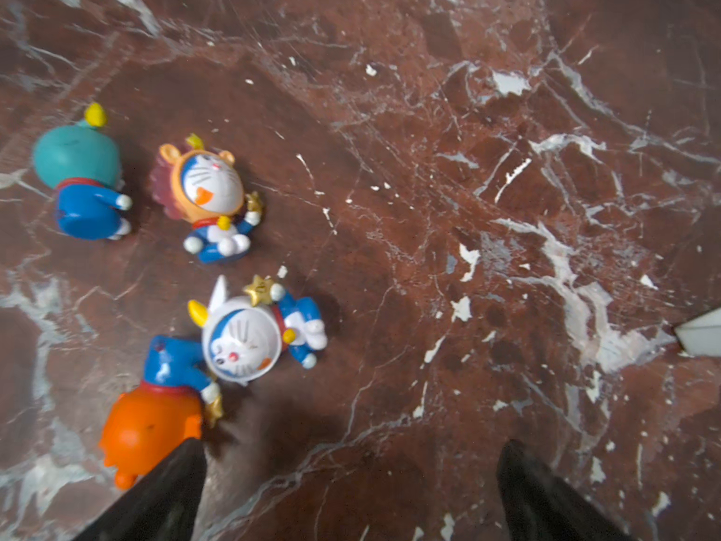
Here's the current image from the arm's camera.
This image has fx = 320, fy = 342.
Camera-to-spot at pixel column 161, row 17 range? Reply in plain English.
Somewhere near 16.8 cm.
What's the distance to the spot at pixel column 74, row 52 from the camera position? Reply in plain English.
Estimated at 15.7 cm.
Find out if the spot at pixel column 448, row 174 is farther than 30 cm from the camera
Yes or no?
no
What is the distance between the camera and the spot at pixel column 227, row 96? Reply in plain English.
The spot at pixel column 227, row 96 sits about 16.0 cm away.
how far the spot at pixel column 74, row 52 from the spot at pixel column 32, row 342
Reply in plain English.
Roughly 13.8 cm.
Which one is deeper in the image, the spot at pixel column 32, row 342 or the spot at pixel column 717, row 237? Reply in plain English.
The spot at pixel column 717, row 237.
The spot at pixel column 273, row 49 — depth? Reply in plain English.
Around 17.0 cm.
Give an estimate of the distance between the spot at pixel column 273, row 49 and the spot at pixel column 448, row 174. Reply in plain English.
My estimate is 11.3 cm.
